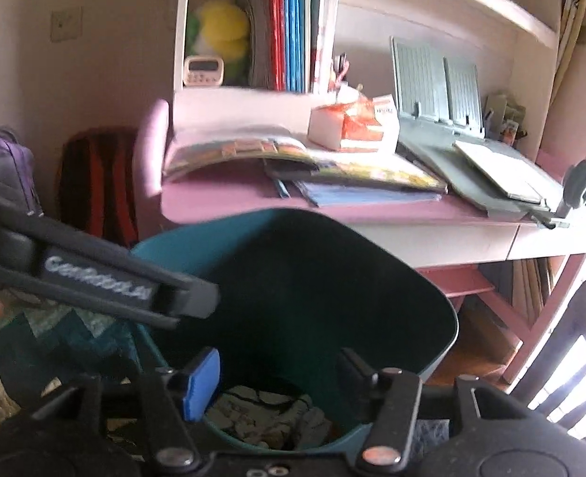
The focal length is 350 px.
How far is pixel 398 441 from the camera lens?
58 mm

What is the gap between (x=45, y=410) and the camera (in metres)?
0.060

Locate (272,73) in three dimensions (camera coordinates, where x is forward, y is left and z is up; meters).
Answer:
(0.619, 0.038, 0.318)

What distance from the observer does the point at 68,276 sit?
0.304ft

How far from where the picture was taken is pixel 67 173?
2.303 feet

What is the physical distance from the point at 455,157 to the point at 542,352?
14.71 inches

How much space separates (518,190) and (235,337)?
50.6 cm

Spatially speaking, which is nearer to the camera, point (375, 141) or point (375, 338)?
point (375, 338)

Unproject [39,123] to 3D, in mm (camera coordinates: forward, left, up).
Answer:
(674, 630, 310)

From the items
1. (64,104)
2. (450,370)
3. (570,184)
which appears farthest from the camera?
(450,370)

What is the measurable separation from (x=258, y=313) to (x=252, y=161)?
0.205 metres

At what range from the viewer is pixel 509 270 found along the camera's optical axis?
3.609 feet

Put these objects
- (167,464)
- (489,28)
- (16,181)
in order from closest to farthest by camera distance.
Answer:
(167,464), (16,181), (489,28)

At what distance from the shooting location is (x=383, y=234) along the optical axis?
0.426 metres

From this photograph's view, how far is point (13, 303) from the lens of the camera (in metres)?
0.645

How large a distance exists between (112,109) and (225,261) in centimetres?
63.6

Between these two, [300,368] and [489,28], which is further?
[489,28]

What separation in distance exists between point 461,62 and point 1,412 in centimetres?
137.6

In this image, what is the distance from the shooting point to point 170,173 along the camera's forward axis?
0.381m

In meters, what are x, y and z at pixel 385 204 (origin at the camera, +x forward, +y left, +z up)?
(0.418, -0.114, 0.043)

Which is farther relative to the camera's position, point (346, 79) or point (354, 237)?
point (346, 79)

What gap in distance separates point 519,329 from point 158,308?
4.307ft

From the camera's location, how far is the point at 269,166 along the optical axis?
16.71 inches
